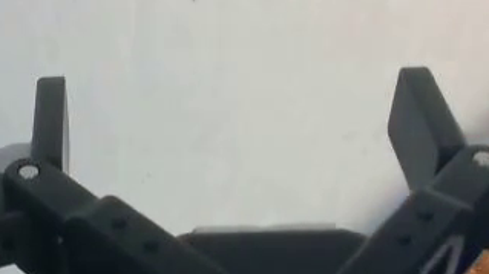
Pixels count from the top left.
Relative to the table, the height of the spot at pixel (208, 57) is 0.0 cm.
